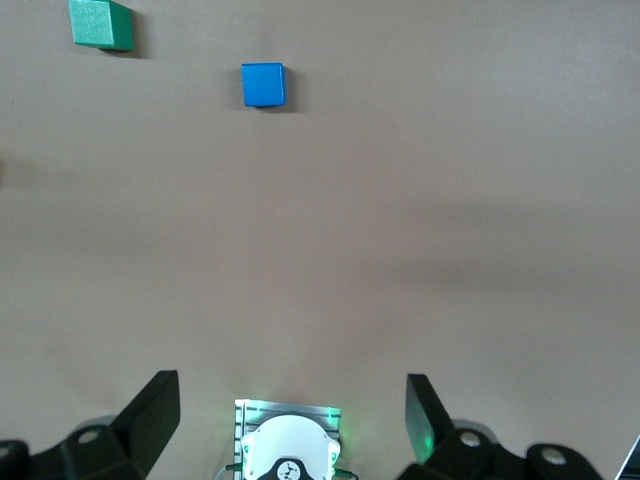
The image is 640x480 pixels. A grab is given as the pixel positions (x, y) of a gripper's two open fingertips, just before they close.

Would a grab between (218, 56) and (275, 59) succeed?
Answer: No

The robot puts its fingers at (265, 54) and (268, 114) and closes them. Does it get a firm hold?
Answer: Yes

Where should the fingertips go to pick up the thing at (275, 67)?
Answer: [[238, 86], [294, 84]]

